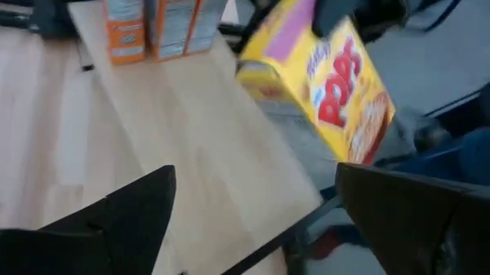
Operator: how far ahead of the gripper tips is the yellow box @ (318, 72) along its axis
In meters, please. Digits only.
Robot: 0.080
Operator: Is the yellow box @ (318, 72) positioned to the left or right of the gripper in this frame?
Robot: right
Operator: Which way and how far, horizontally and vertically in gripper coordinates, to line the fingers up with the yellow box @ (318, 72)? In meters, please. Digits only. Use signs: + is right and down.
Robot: 0.047, -0.032
